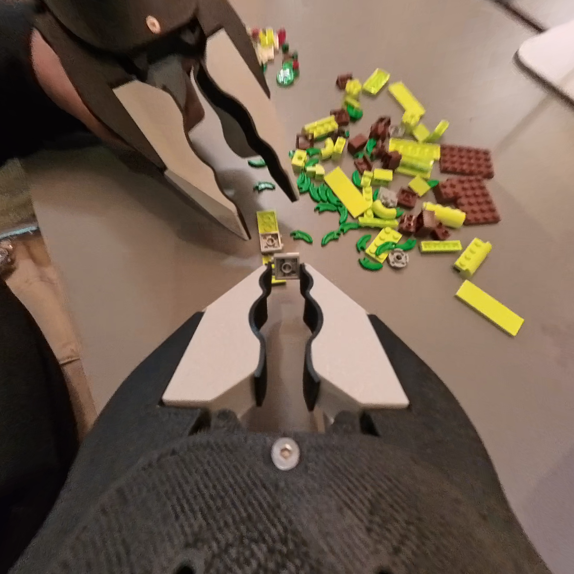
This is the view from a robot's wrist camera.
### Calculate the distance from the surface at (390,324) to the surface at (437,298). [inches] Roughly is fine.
around 2 inches

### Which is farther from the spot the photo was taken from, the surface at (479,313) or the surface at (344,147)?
the surface at (344,147)

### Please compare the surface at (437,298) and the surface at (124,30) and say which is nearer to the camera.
the surface at (124,30)

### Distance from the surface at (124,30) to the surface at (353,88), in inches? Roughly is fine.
around 8 inches

